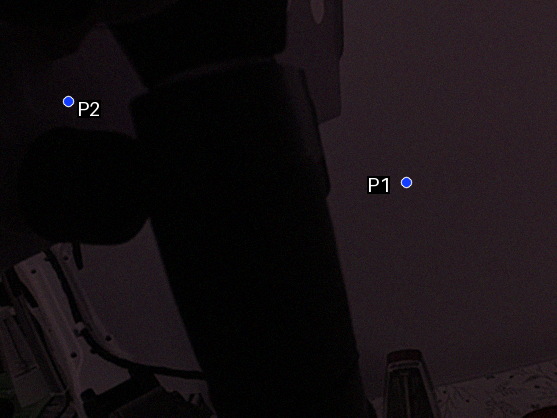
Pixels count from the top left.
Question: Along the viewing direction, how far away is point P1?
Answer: about 67.1cm

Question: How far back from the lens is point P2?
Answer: about 7.5cm

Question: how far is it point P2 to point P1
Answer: about 63.7cm

